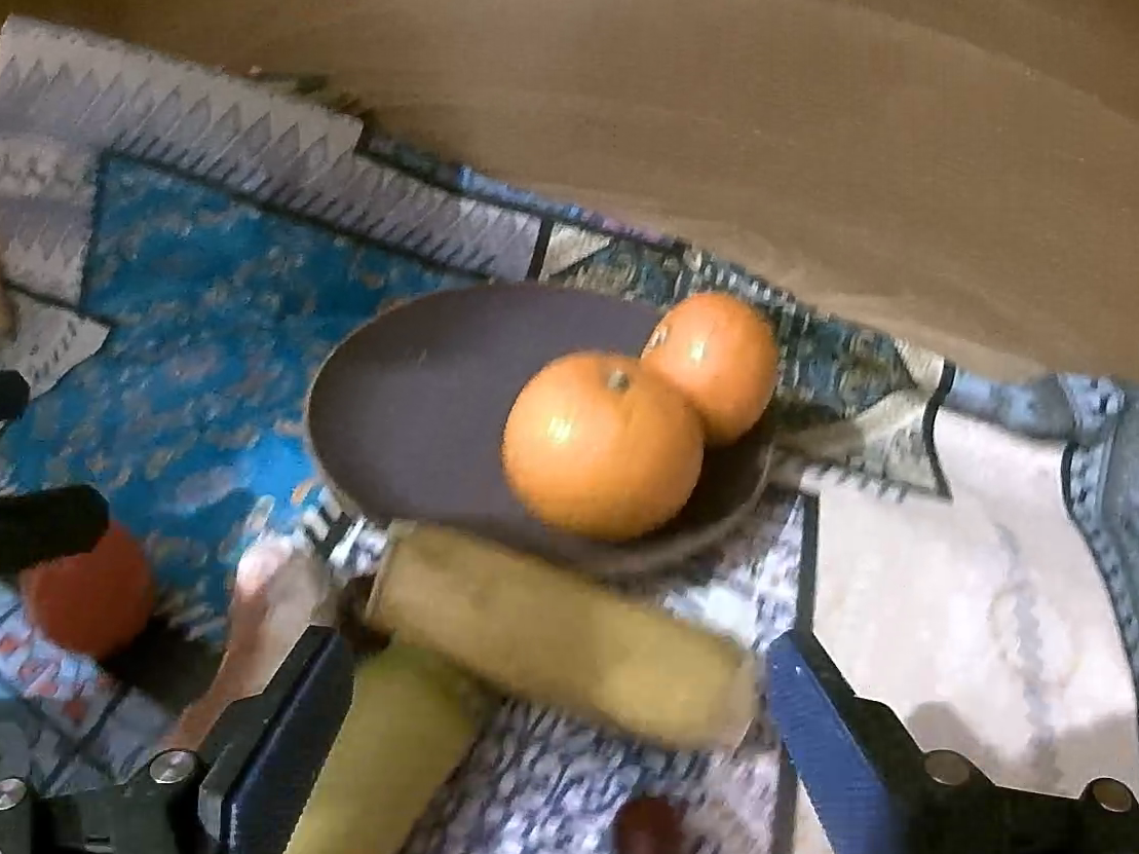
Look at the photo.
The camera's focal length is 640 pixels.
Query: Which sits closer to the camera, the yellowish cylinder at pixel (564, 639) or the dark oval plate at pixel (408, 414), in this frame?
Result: Pretty sure it's the yellowish cylinder.
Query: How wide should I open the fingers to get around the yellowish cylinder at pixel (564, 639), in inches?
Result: Looks like 1.4 in.
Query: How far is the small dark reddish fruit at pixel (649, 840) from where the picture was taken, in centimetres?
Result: Roughly 13.8 cm from the viewpoint.
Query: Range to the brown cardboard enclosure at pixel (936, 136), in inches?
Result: Close to 9.6 in.
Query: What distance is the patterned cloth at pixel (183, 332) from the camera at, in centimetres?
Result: It's about 31.6 cm away.
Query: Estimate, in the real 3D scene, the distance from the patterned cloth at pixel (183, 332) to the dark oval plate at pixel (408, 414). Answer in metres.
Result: Best guess: 0.169 m.
